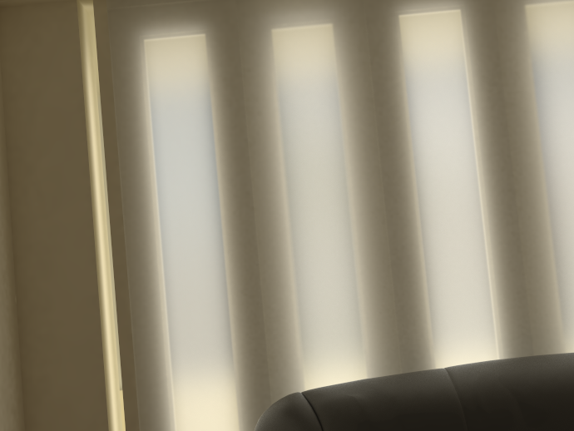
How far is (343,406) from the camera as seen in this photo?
271 cm

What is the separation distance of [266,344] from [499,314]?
38.4 inches

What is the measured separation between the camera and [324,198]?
310 cm

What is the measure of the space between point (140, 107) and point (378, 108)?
3.32ft

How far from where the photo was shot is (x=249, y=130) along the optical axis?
3.14 metres

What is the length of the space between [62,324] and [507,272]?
6.16 feet

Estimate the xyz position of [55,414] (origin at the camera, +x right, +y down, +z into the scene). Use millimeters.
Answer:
(-967, 832, 3080)

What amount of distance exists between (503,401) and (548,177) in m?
1.00

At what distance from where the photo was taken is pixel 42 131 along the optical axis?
125 inches

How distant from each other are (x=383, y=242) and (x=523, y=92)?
872 mm

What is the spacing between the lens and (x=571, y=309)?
3.04 m

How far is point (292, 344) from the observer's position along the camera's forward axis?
306 cm

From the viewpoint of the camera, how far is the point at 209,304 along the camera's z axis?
121 inches

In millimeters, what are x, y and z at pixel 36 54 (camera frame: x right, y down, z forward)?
(-1082, -694, 3203)

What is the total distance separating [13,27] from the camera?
3.21 m

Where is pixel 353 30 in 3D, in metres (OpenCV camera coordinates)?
(0.28, -0.79, 3.16)

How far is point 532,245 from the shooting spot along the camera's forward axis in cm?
307

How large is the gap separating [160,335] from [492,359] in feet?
4.53
